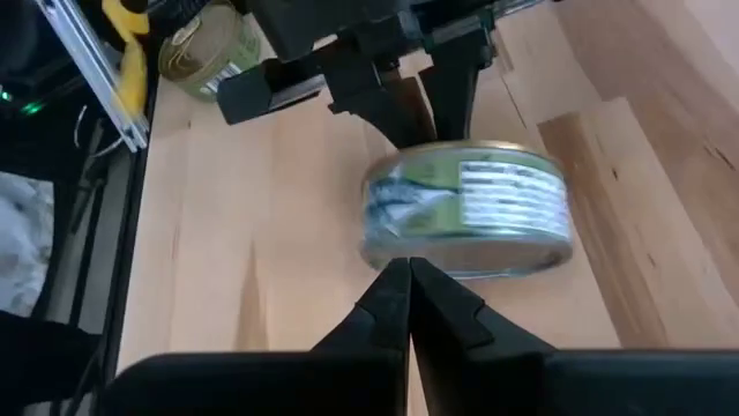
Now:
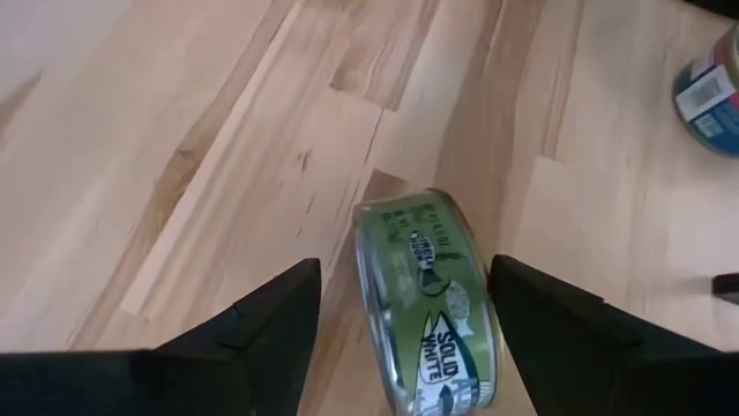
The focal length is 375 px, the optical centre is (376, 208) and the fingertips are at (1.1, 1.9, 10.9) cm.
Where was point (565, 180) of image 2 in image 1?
out of view
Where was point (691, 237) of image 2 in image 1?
out of view
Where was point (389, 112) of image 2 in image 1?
[509, 75]
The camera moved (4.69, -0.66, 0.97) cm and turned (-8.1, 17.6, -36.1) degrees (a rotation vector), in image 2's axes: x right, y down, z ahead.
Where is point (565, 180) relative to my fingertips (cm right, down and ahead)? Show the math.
Match in image 1: out of view, so can't triangulate
Estimated depth ≈ 22.5 cm
Right of the camera = (x − centre x) × depth / focal length = (565 − 376) × 22.5 / 375 = 11.3 cm
Down from the camera = (y − centre y) × depth / focal length = (180 − 208) × 22.5 / 375 = -1.7 cm
Offset = (right, down, depth) − fingertips = (11.3, -1.7, 22.5) − (1.1, 1.9, 10.9) = (10.2, -3.6, 11.6) cm
Between the fingers? no
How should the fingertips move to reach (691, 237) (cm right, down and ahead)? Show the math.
Match in image 1: out of view, so can't triangulate
Estimated depth ≈ 22.2 cm
Right of the camera ≈ 18.9 cm
Down from the camera ≈ 1.8 cm
Offset = (right, down, depth) − fingertips = (18.9, 1.8, 22.2) − (1.1, 1.9, 10.9) = (17.8, -0.1, 11.3) cm
Between the fingers? no
